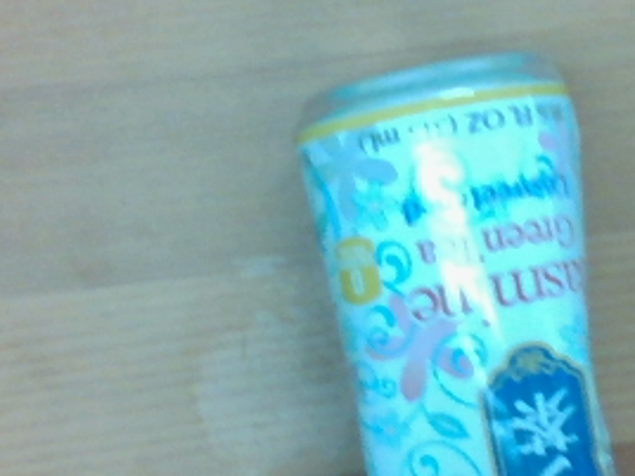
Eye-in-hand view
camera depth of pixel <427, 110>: 239 mm
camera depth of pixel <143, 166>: 295 mm
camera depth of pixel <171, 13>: 295 mm
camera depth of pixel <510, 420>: 238 mm
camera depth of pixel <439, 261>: 239 mm
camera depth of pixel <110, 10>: 296 mm
